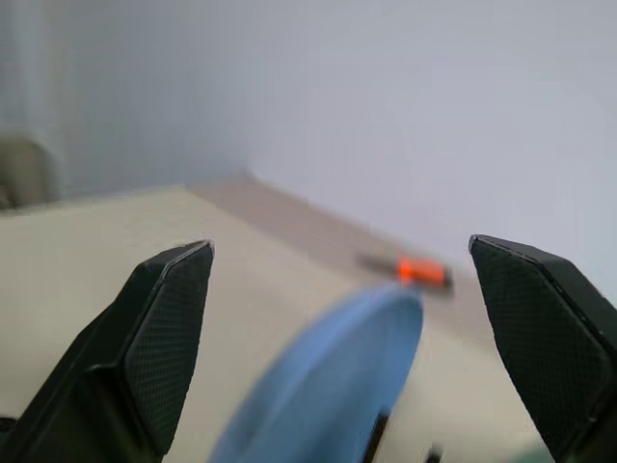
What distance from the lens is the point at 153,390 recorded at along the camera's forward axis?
6.5 centimetres

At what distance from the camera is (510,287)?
0.081m

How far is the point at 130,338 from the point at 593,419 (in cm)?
7.5

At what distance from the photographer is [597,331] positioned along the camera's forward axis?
5.9 centimetres

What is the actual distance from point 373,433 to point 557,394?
0.217m

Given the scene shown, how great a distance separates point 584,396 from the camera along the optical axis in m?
0.061

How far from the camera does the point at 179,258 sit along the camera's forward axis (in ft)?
0.258

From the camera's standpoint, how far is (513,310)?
0.081 m

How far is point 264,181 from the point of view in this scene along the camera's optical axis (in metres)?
0.857

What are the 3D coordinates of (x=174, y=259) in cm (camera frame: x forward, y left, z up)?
(7.7, 2.6, -0.6)

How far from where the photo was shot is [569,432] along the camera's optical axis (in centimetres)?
6.4

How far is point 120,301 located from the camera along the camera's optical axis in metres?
0.065

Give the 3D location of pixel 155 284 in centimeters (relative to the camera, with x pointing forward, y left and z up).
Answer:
(6.9, 2.7, -1.0)

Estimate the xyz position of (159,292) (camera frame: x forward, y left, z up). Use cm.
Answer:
(6.8, 2.6, -1.1)
